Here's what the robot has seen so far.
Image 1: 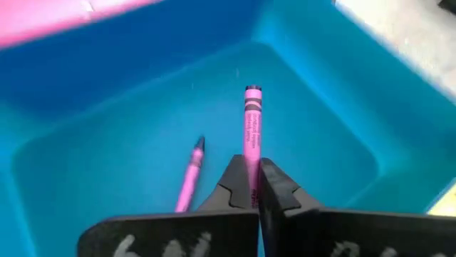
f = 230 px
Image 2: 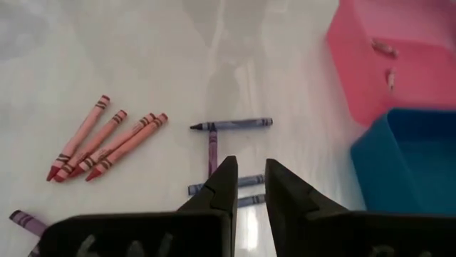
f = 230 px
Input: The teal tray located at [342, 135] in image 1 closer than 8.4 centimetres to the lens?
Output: No.
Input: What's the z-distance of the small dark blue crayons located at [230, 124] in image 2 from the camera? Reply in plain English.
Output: The small dark blue crayons located at [230, 124] in image 2 is at a depth of 24.9 centimetres.
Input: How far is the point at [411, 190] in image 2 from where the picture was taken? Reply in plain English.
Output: Along the camera's viewing axis, the point at [411, 190] in image 2 is 19.9 centimetres out.
